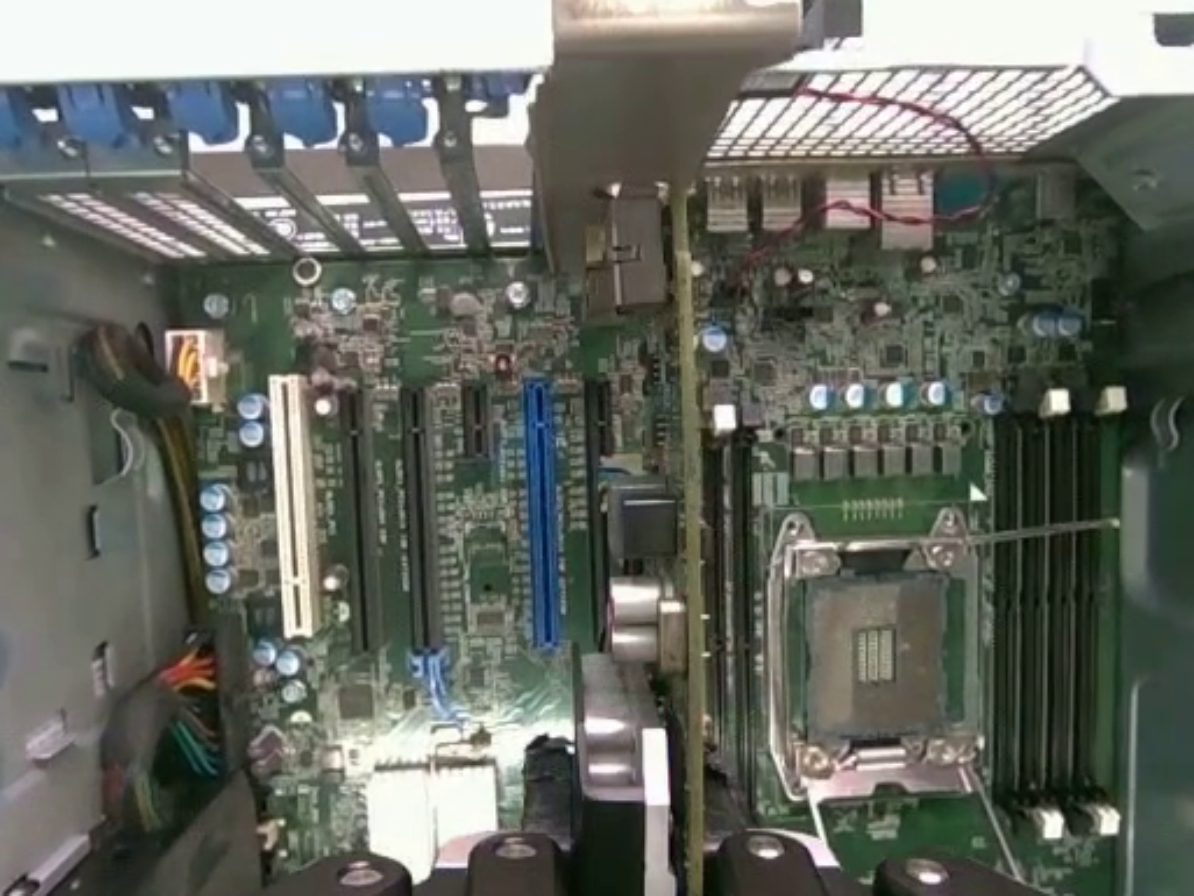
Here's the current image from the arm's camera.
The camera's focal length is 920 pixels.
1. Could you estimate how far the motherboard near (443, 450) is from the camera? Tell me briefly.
Estimated at 12.2 inches.
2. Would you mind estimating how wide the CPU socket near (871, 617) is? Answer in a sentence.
It's about 3.0 inches across.
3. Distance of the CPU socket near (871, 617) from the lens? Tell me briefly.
Roughly 12.7 inches from the viewpoint.
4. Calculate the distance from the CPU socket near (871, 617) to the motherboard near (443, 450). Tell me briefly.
~6.3 inches
